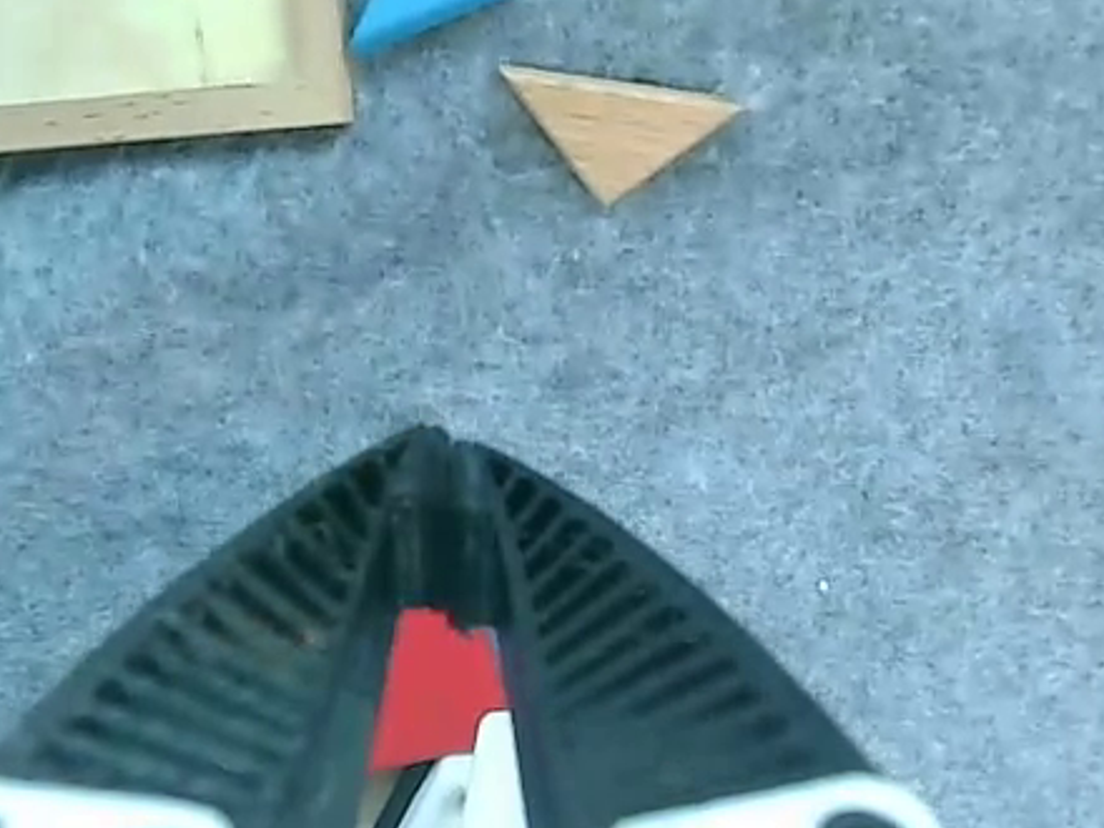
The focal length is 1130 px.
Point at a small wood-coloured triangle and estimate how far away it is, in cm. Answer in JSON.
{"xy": [623, 126], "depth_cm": 21.8}
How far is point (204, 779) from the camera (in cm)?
7.9
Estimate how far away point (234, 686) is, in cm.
8.7
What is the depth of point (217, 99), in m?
0.224
